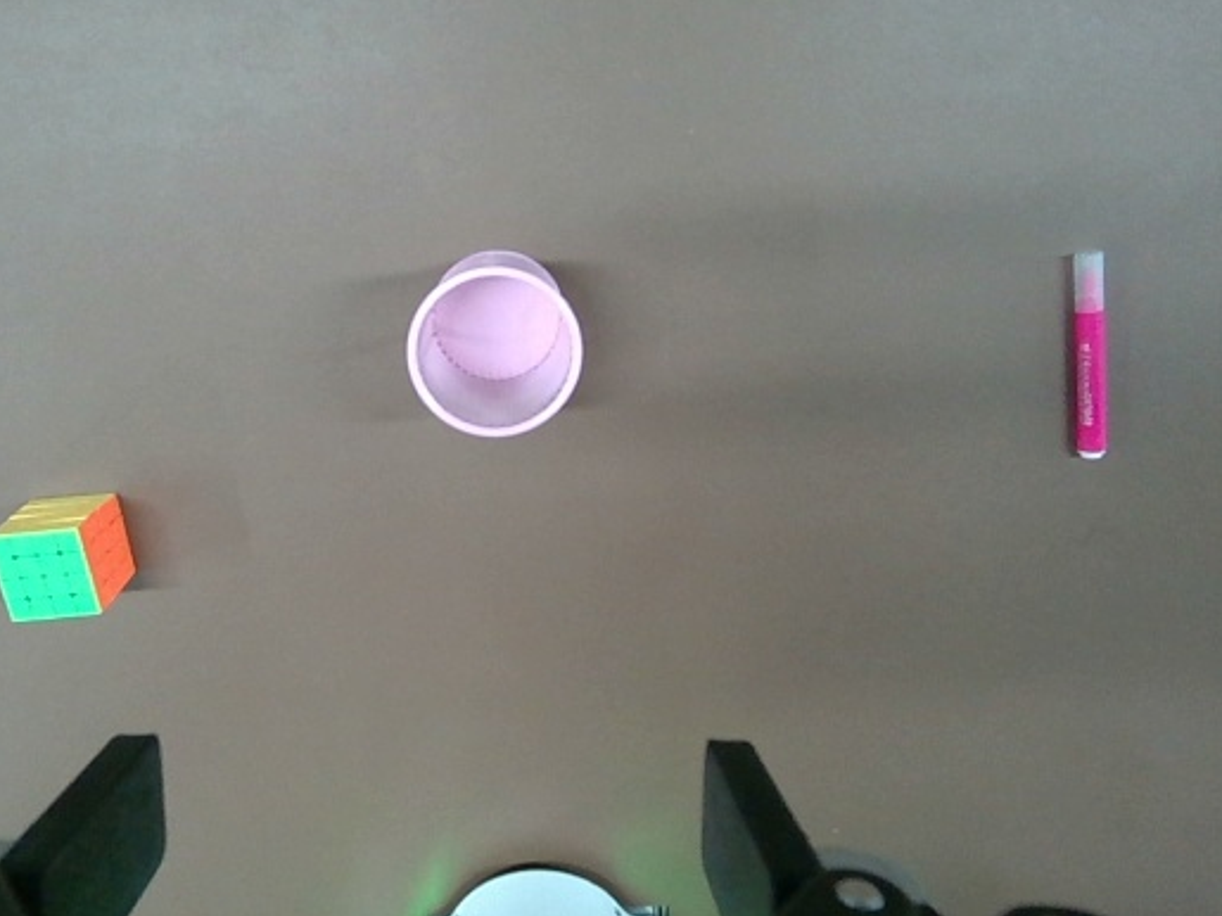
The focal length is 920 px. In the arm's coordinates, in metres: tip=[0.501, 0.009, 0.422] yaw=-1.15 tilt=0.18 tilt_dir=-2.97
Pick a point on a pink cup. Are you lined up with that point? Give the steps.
Pink cup: pixel (494, 350)
Going straight down, the gripper lands at: (504, 372)
Gap right in the image ~ -0.006 m
Gap up in the image ~ 0.015 m
Image right, in the arm's axes = (cos(yaw), sin(yaw)) = (cos(-1.15), sin(-1.15)) = (0.408, -0.913)
Image up, in the arm's axes = (-sin(yaw), cos(yaw)) = (0.913, 0.408)
Move = gap right * image right + gap up * image up = -0.006 * (0.408, -0.913) + 0.015 * (0.913, 0.408) = (0.011, 0.012) m
Goal = tip + move = (0.501, 0.009) + (0.011, 0.012) = (0.512, 0.021) m
Length of the move = sqrt(0.011**2 + 0.012**2) = 0.016 m
Lined up (within 0.02 m)? 0.016 < 0.02, so yes
